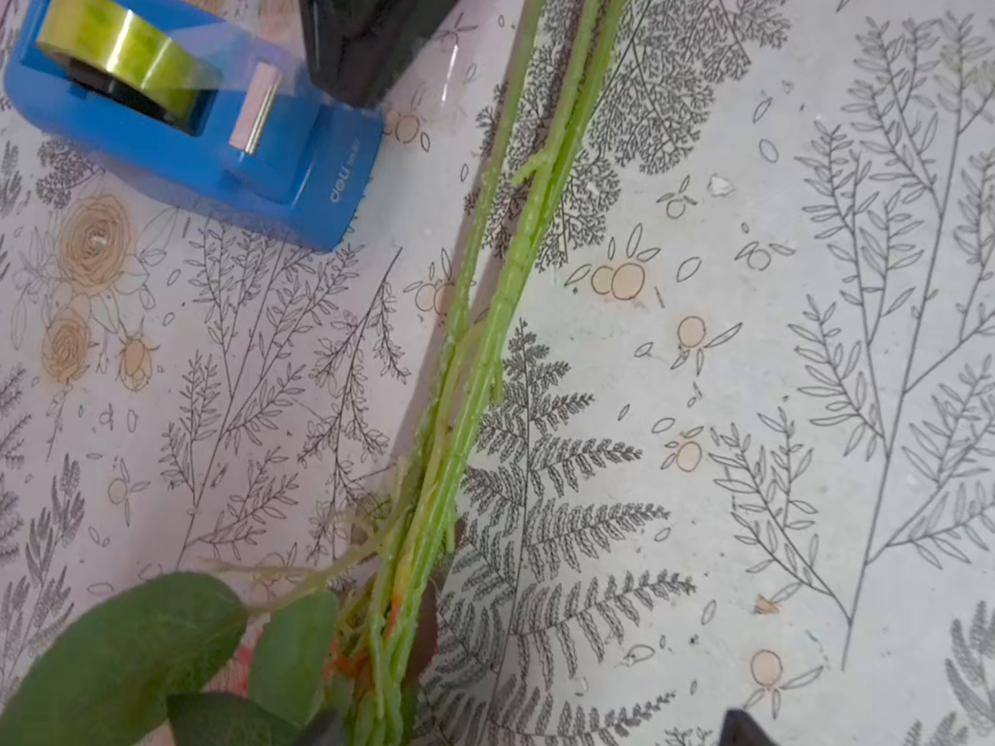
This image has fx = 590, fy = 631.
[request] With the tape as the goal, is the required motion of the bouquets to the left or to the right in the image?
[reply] Left
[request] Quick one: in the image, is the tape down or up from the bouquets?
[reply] Up
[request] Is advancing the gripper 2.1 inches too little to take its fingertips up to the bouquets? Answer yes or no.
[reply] Yes
